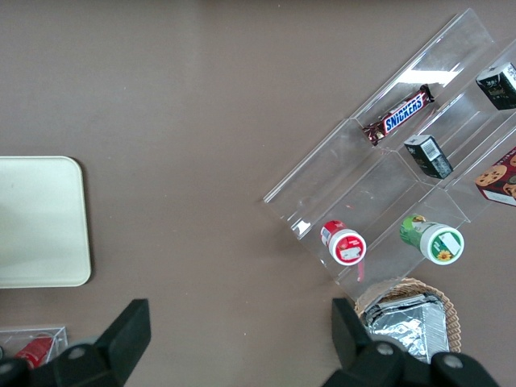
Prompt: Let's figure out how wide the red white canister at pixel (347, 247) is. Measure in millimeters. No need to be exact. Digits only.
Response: 47

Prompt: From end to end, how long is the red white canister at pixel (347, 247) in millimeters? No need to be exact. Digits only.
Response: 76

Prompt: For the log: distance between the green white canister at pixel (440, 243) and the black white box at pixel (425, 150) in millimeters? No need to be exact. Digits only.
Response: 139

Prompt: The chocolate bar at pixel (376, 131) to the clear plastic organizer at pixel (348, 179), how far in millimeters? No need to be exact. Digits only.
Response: 110

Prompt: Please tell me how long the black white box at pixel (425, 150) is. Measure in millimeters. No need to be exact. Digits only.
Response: 78

